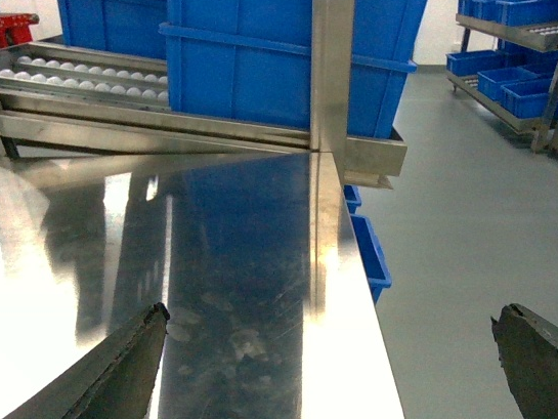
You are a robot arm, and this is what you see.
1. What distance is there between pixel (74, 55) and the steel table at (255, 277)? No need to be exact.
103 cm
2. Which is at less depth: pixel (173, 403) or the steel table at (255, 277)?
pixel (173, 403)
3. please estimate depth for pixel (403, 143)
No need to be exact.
82 cm
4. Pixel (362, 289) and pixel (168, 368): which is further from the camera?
pixel (362, 289)
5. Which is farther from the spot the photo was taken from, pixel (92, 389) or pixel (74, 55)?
pixel (74, 55)
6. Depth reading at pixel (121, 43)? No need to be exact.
122 cm
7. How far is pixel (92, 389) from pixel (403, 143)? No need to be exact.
82 cm
